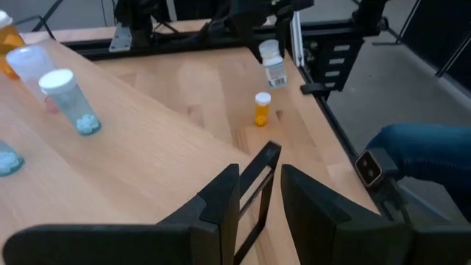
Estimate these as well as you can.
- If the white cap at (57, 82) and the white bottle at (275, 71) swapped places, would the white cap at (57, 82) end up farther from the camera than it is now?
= yes
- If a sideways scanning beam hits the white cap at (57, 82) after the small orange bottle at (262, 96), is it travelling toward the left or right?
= left
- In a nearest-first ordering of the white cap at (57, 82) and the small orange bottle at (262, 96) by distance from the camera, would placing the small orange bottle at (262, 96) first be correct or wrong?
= wrong
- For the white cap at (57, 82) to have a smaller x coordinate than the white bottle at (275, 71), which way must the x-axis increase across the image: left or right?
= right
